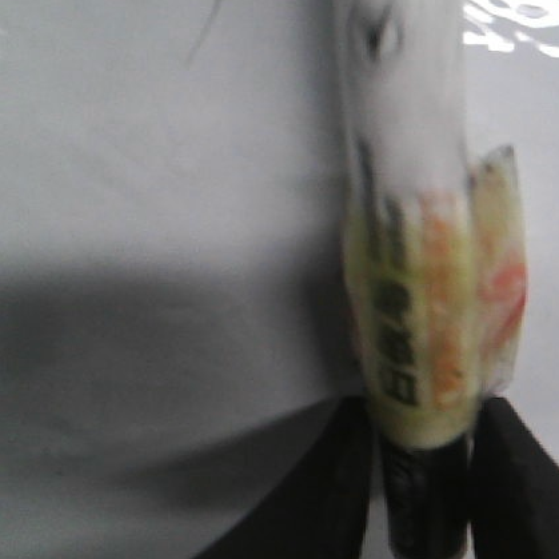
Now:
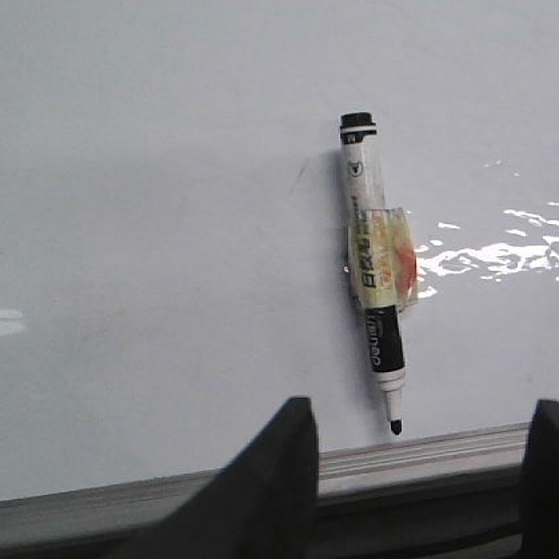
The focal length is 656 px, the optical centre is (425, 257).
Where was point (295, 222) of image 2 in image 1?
[195, 156]
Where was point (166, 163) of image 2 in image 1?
out of view
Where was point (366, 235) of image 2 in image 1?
[399, 274]
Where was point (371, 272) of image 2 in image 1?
[409, 371]
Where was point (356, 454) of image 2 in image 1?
out of view
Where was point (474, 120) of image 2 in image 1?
out of view
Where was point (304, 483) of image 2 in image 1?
on the gripper
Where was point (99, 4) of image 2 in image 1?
out of view
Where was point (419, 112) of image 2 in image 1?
out of view
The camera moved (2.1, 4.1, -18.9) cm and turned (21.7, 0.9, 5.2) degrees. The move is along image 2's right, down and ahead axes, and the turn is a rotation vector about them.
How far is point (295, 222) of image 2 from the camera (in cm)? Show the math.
Match in image 1: (195, 156)
Lens distortion: small
Without the rotation = (195, 156) rotated by (-21.7, -0.9, -5.2) degrees = (182, 430)
Disparity in y = 430 - 222 = 208 px
Pixels from centre = 430 - 257 = 173 px
Depth = (focal length * move down - pixels from centre * move ahead) / disparity = (656 * 4.1 - 173 * (-18.9)) / 208 = (2689.6 - (-3269.7)) / 208 = 5959.3 / 208 = 28.7 cm
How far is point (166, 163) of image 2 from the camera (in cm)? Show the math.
Match in image 1: out of view, so can't triangulate
Depth by eye ~ 27.5 cm
